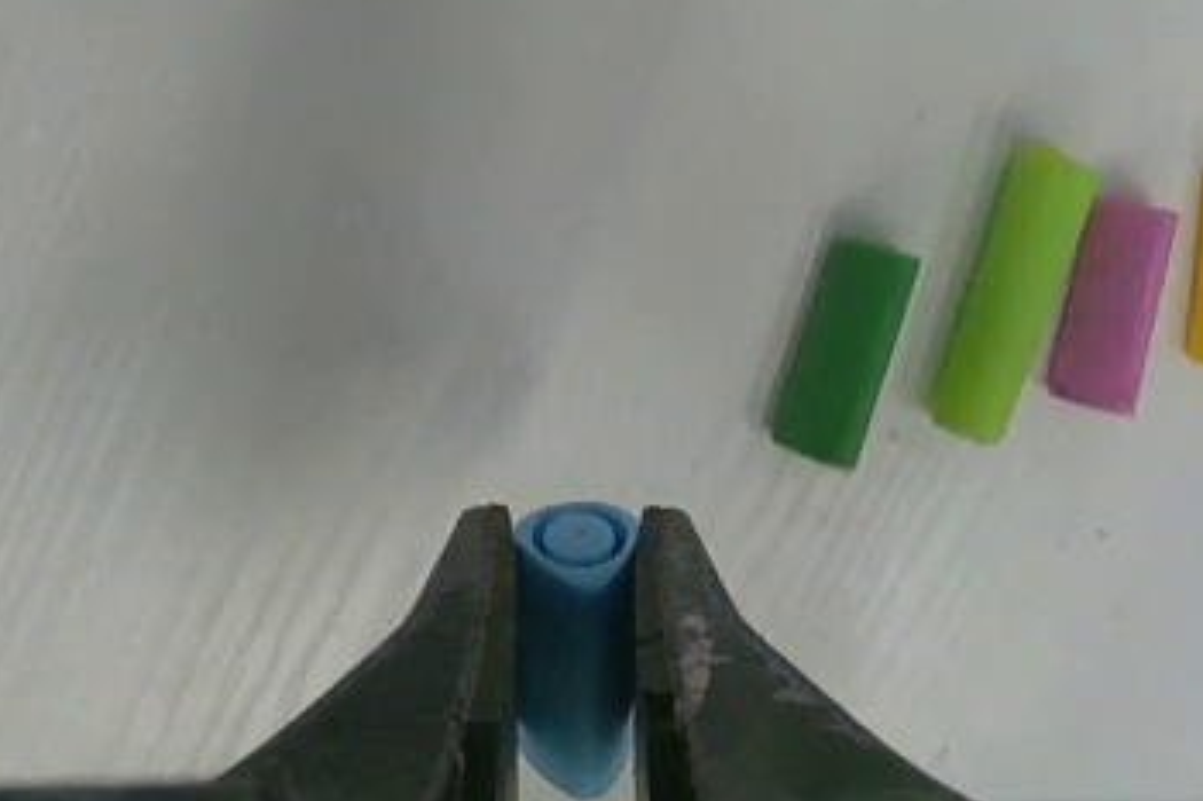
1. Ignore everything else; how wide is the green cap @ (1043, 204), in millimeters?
13 mm.
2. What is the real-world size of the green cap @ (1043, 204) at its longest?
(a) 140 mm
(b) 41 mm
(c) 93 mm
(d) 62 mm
(b) 41 mm
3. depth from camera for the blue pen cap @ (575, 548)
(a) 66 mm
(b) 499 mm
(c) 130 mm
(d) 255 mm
(c) 130 mm
